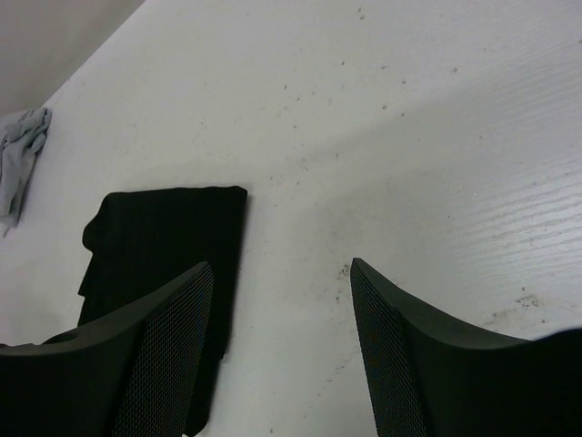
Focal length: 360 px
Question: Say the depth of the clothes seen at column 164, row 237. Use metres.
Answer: 0.321m

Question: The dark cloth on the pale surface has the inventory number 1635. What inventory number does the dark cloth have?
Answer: Number 1635

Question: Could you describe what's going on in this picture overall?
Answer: A gripper with two dark, ribbed fingers is held over a pale, speckled surface. A dark piece of folded cloth lies beside the left finger, and a crumpled grey cloth sits at the far left edge. Small dark specks and crumbs are scattered across the surface.

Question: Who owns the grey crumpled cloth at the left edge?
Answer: I can't tell from the photo who owns it.

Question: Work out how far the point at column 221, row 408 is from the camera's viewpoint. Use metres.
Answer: 0.260m

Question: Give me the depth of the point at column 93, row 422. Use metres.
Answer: 0.065m

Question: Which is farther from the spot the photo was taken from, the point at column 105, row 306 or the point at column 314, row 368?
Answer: The point at column 105, row 306

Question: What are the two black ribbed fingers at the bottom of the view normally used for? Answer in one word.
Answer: Gripping

